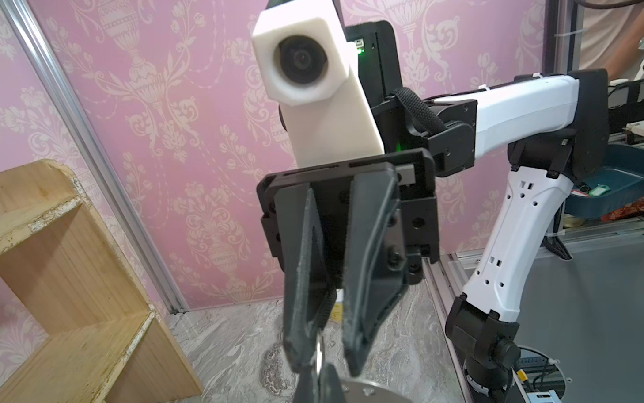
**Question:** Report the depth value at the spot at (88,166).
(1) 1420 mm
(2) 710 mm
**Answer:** 2

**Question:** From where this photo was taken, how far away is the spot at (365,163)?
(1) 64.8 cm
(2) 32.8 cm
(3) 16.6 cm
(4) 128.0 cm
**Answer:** 3

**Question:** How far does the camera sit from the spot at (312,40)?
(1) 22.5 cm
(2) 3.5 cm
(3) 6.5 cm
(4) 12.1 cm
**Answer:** 4

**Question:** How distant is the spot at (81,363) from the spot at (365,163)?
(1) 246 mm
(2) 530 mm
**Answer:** 2

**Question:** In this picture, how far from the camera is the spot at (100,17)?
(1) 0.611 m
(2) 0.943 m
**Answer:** 1

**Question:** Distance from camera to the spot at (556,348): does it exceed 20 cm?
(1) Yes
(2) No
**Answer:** 1

